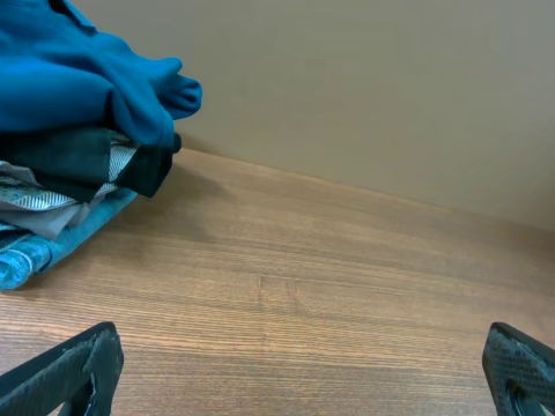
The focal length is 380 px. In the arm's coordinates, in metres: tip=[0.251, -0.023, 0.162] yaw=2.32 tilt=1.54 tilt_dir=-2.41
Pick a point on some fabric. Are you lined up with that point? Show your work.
Fabric: pixel (42, 74)
Where the gripper would land if lowered straight down: below the image
Offset right in the image ≈ -0.192 m
Offset up in the image ≈ 0.214 m
Image right, in the arm's axes = (cos(yaw), sin(yaw)) = (cos(2.32), sin(2.32)) = (-0.681, 0.732)
Image up, in the arm's axes = (-sin(yaw), cos(yaw)) = (-0.732, -0.681)
Move = offset right × image right + offset up × image up = -0.192 × (-0.681, 0.732) + 0.214 × (-0.732, -0.681) = (-0.026, -0.286) m
Goal = tip + move = (0.251, -0.023) + (-0.026, -0.286) = (0.225, -0.309) m
Distance to move = √((-0.026)² + (-0.286)²) = 0.287 m
Lined up (within 0.02 m)? 0.287 ≥ 0.02, so no
